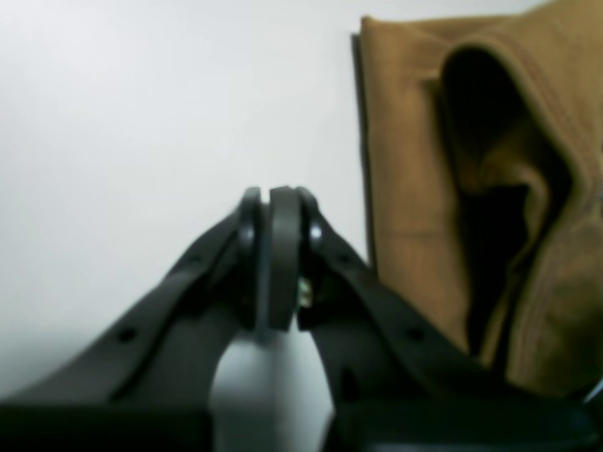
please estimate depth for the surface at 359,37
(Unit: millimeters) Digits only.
149
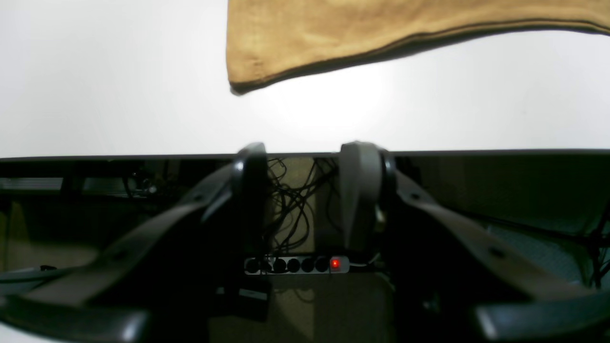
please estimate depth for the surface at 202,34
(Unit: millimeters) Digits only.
162
